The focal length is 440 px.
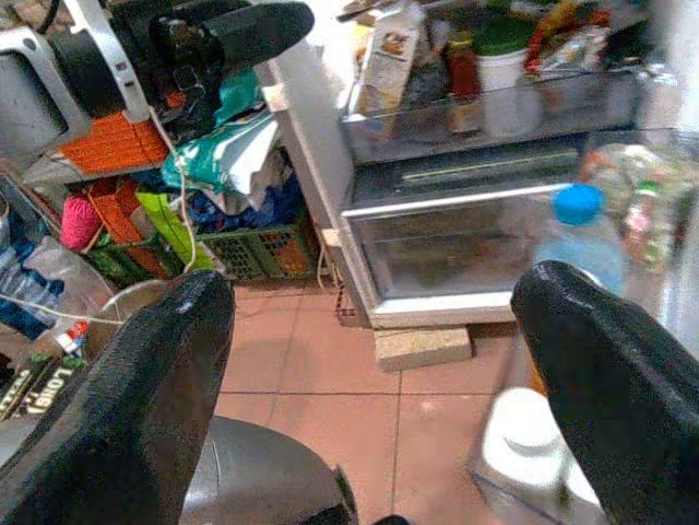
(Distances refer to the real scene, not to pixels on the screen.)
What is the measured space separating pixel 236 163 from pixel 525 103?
53.4cm

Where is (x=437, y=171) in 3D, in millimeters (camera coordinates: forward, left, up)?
(819, -163, 160)

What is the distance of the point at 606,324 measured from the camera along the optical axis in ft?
0.233

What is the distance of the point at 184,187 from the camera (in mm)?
892

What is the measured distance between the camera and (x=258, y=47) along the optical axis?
0.810ft

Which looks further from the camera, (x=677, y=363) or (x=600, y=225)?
(x=600, y=225)

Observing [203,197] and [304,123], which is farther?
[203,197]

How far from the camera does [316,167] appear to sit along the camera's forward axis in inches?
28.17

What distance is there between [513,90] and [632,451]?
754 mm

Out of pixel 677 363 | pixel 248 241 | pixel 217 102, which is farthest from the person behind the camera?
pixel 248 241

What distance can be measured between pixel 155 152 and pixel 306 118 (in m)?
0.468

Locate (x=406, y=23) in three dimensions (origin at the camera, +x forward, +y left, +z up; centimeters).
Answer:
(68.4, -8.9, 36.2)

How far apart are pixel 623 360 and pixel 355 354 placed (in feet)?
3.242

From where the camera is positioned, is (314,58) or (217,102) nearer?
(217,102)

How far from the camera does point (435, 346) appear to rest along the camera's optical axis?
938 mm

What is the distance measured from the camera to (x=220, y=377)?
0.090m

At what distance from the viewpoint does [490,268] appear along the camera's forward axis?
855 millimetres

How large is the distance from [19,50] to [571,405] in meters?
0.270

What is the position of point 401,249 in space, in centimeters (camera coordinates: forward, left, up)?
(86.8, -10.2, 1.6)

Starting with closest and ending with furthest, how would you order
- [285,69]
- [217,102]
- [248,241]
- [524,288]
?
[524,288] < [217,102] < [285,69] < [248,241]

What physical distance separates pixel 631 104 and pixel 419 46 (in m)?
0.343

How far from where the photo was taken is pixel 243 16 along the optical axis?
237 millimetres

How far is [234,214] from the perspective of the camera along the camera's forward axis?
102.5cm
